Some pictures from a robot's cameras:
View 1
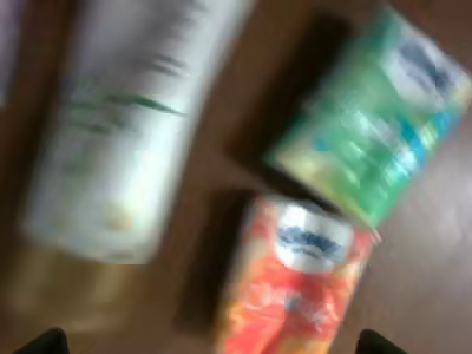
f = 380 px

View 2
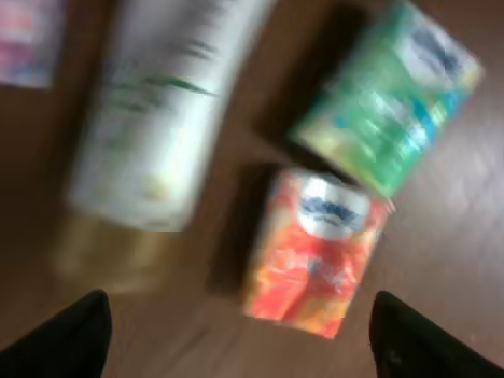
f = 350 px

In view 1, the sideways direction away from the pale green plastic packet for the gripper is left.
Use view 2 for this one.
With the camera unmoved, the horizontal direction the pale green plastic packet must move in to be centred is left.
